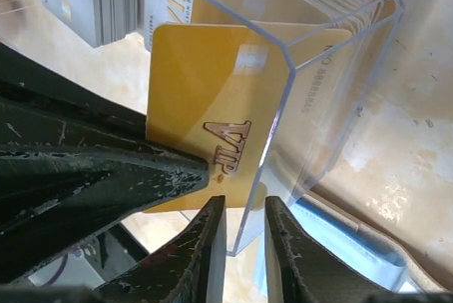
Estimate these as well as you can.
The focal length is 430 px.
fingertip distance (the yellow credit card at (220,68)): 5.2 cm
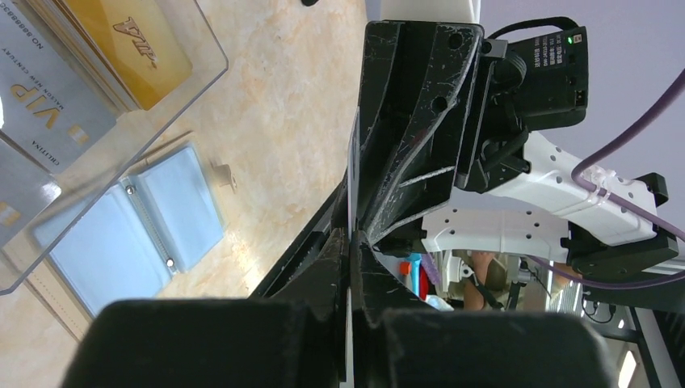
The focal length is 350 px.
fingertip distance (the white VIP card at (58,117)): 19.9 cm
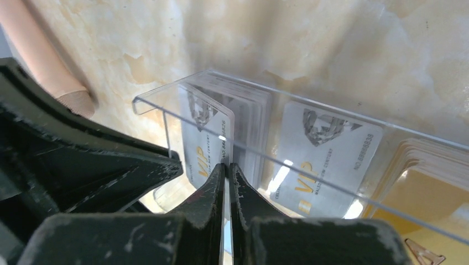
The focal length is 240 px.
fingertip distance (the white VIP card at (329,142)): 6.3 cm
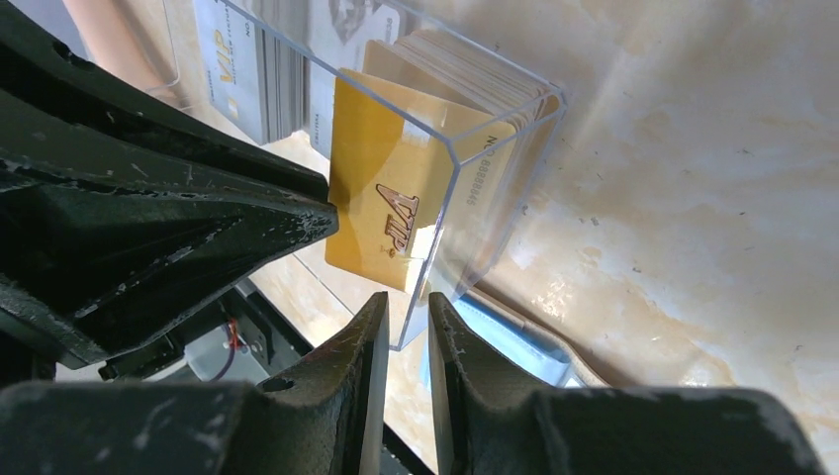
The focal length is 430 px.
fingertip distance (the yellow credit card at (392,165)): 4.6 cm
